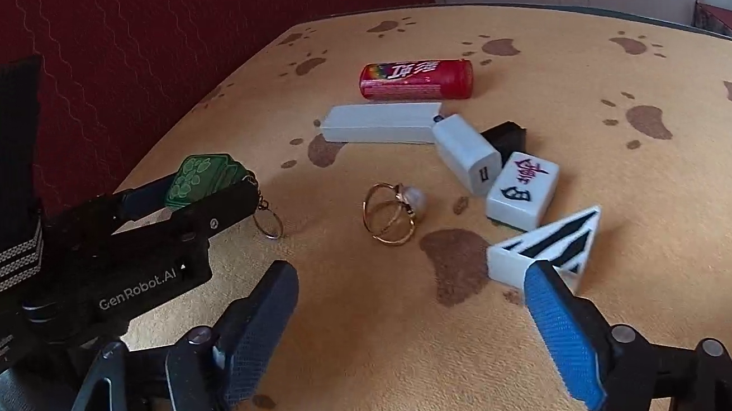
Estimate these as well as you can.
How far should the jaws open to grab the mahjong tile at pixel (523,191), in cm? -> about 3.2 centimetres
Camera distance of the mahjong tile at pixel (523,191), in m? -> about 0.171 metres
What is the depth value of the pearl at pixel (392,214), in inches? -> about 8.0 inches
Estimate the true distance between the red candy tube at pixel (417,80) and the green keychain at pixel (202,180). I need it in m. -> about 0.172 metres
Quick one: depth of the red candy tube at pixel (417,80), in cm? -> about 26.3 centimetres
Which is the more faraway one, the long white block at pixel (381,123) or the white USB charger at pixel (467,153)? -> the long white block
